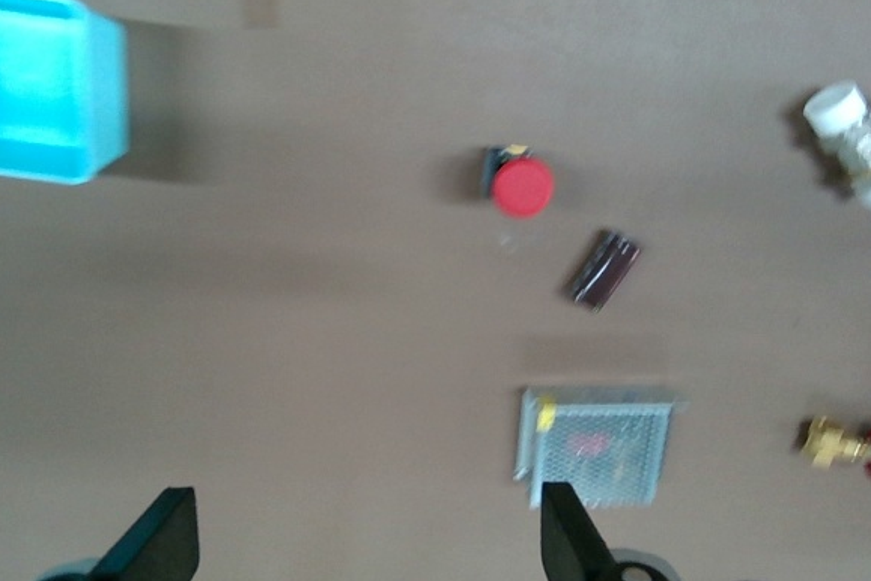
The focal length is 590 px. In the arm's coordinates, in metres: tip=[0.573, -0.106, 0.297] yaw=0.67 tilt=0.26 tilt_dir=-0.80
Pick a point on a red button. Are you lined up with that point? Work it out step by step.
Red button: at (522, 187)
Going straight down, the gripper lands at: (383, 221)
Error right in the image ≈ 0.090 m
Error up in the image ≈ 0.040 m
Image right, in the arm's axes = (cos(yaw), sin(yaw)) = (cos(0.67), sin(0.67)) = (0.784, 0.621)
Image up, in the arm's axes = (-sin(yaw), cos(yaw)) = (-0.621, 0.784)
Move = error right × image right + error up × image up = 0.090 × (0.784, 0.621) + 0.040 × (-0.621, 0.784) = (0.046, 0.087) m
Target = tip + move = (0.573, -0.106) + (0.046, 0.087) = (0.619, -0.019) m
Length of the move = √(0.046² + 0.087²) = 0.098 m
Lined up (within 0.02 m)? 0.098 ≥ 0.02, so no
